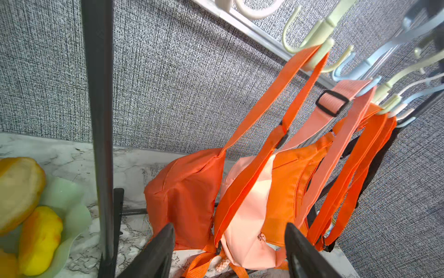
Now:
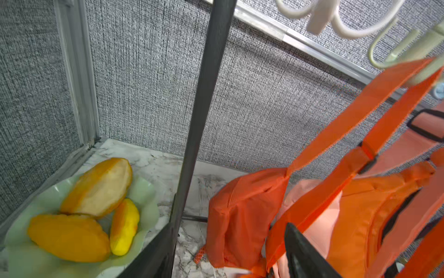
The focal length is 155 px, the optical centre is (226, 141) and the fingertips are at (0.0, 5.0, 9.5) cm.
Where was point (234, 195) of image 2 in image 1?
[168, 178]
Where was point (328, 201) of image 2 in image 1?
[257, 175]
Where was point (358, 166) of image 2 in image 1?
[276, 142]
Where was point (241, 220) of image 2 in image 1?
[183, 202]
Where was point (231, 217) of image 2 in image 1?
[170, 201]
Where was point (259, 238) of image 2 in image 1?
[205, 217]
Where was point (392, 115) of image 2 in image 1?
[300, 96]
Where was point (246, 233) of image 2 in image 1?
[190, 214]
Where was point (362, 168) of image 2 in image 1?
[278, 143]
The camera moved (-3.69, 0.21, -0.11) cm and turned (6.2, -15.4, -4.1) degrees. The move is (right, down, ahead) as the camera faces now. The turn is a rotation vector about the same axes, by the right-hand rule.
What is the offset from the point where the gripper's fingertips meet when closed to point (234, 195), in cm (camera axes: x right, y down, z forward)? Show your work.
In image 1: (168, 178)
Lens distortion: small
Without the rotation = (168, 178) rotated by (-6.2, 15.4, 4.1) degrees = (208, 191)
Parallax in x = 208 - 234 = -26 px
Pixels from centre = 208 - 226 = -18 px
Depth = (focal length * move right - pixels from centre * move ahead) / parallax = (155 * (-3.69) - (-18) * (-0.11)) / (-26) = (-571.95 - 1.98) / (-26) = -573.93 / (-26) = 22.1 cm
Right of the camera: about 1.1 cm
Down from the camera: about 7.2 cm
Offset = (right, down, depth) - fingertips = (1.1, 7.2, 22.1) - (0.0, 5.0, 9.5) = (1.1, 2.2, 12.6) cm
If I closed now, would that point be between the fingertips? no
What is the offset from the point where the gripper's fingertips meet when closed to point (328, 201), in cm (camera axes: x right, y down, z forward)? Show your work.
In image 1: (257, 175)
Lens distortion: small
Without the rotation = (257, 175) rotated by (-6.2, 15.4, 4.1) degrees = (302, 202)
Parallax in x = 302 - 328 = -26 px
Pixels from centre = 302 - 226 = 76 px
Depth = (focal length * move right - pixels from centre * move ahead) / parallax = (155 * (-3.69) - 76 * (-0.11)) / (-26) = (-571.95 - (-8.36)) / (-26) = -563.59 / (-26) = 21.7 cm
Right of the camera: about 14.2 cm
Down from the camera: about 7.8 cm
Offset = (right, down, depth) - fingertips = (14.2, 7.8, 21.7) - (0.0, 5.0, 9.5) = (14.2, 2.8, 12.2) cm
If I closed now, would that point be between the fingertips? no
